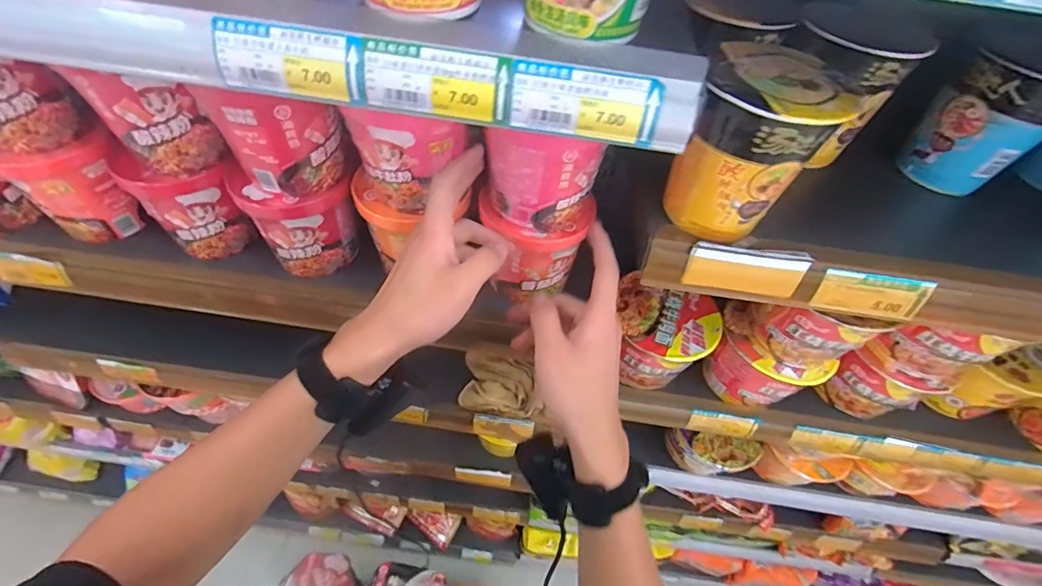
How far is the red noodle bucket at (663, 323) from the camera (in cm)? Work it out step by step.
Edges: (638, 270), (638, 388)
Physical span ~ 14.6 cm
Span in the image = 388 - 270 = 118 px
Focal length ~ 450 px
Distance from the camera = focal length * physical span / span in the image = 450 * 14.6 / 118 = 55.7 cm
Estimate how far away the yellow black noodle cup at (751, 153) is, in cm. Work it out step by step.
Edges: (819, 59), (670, 221)
Physical span ~ 16.5 cm
Span in the image = sqrt((819 - 670)**2 + (221 - 59)**2) = 220 px
Distance from the camera = focal length * physical span / span in the image = 450 * 16.5 / 220 = 33.8 cm
